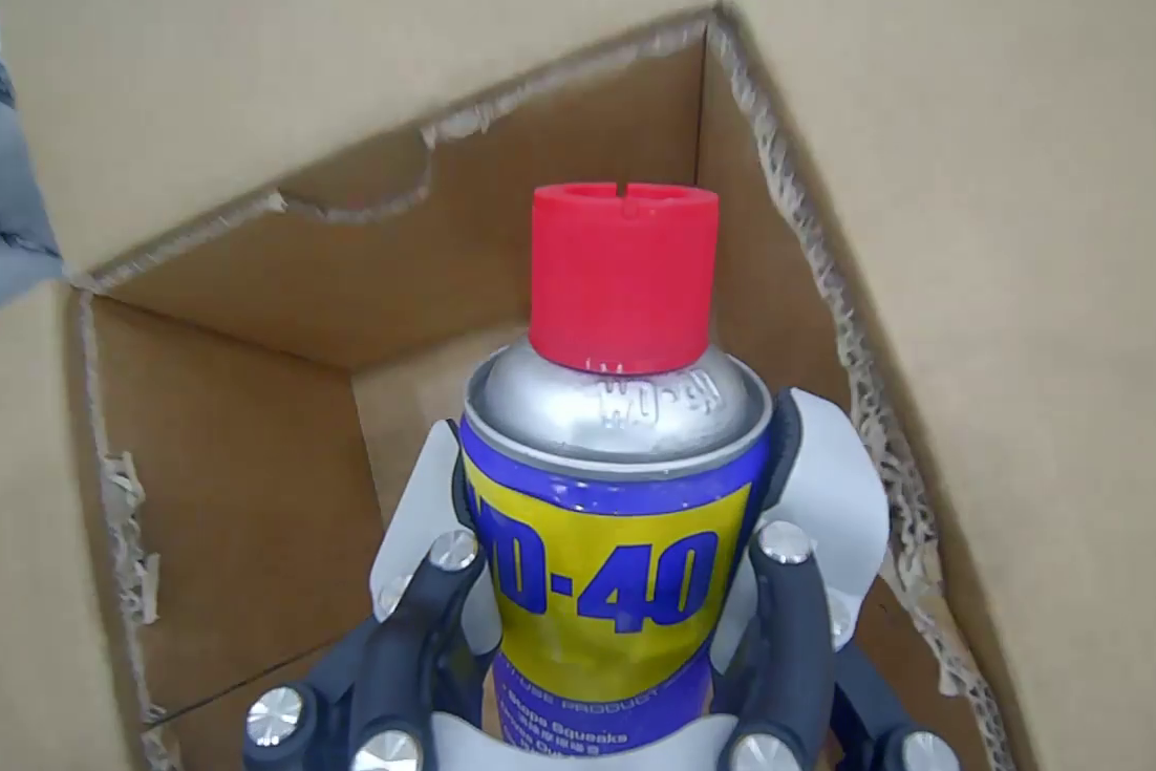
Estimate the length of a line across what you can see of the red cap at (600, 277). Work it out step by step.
True span: about 3.1 cm
Endpoints: (530, 274), (712, 282)
Span in the image = sqrt((712 - 530)^2 + (282 - 274)^2) = 182 px
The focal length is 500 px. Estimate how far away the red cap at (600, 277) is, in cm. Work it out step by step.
Depth = focal length * true span / span in the image = 500 * 3.1 / 182 = 8.5 cm
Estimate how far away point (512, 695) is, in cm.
11.8
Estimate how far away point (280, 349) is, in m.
0.251
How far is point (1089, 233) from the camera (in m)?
0.100
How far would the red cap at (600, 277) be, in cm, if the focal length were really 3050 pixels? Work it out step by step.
Depth = focal length * true span / span in the image = 3050 * 3.1 / 182 = 52.0 cm
